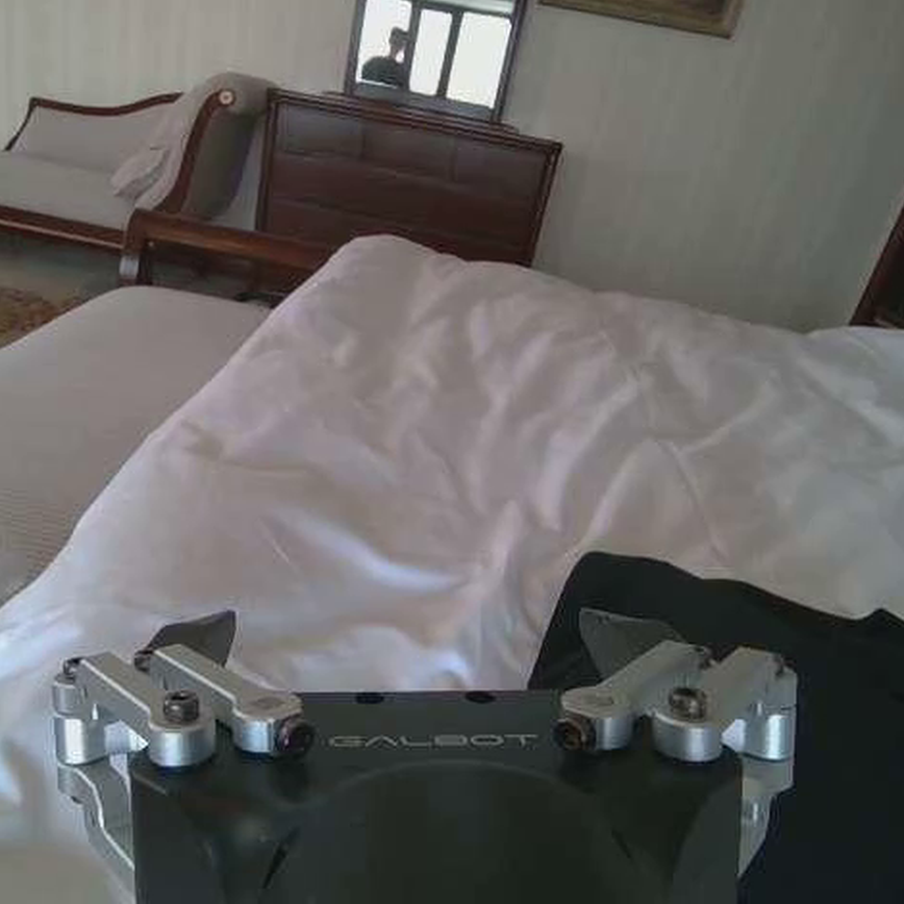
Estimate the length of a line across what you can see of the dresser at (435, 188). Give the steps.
Real span: about 111.9 cm
Edges: (264, 158), (546, 209)
Span in pixels = sqrt((546 - 264)^2 + (209 - 158)^2) = 287 px
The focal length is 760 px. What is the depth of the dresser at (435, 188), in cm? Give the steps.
Depth = focal length * real span / span in pixels = 760 * 111.9 / 287 = 296.3 cm
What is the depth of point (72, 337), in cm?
128.6
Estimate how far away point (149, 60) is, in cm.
328.6
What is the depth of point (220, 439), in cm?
58.3
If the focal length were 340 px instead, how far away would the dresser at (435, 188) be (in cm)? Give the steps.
Depth = focal length * real span / span in pixels = 340 * 111.9 / 287 = 132.6 cm
